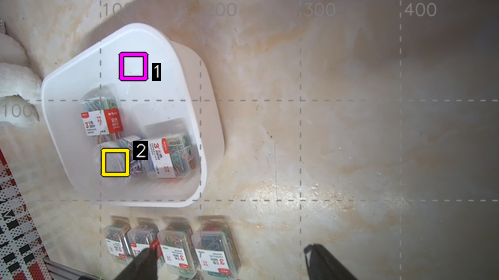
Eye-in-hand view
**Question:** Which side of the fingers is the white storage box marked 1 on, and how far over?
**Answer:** 12.7 cm left, more or less.

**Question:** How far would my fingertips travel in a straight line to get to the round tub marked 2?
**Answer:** 21.9 cm.

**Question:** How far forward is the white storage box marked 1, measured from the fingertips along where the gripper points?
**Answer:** Looks like 21.4 cm.

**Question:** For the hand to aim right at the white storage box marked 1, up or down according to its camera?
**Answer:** Up, toward the white storage box marked 1.

